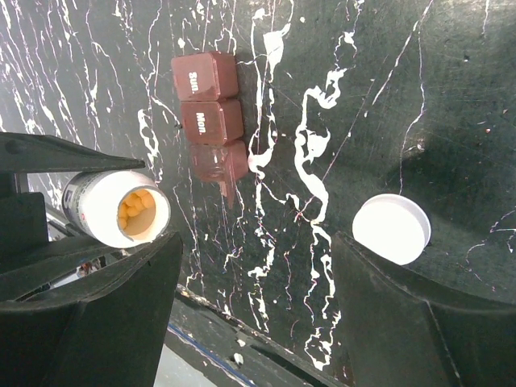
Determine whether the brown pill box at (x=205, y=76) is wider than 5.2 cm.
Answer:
No
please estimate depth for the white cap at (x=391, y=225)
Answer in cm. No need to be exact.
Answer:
Looks like 17 cm.
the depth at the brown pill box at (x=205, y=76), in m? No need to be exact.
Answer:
It's 0.19 m away.
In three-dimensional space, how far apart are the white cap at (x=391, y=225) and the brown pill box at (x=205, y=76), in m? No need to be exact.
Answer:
0.14 m or so.
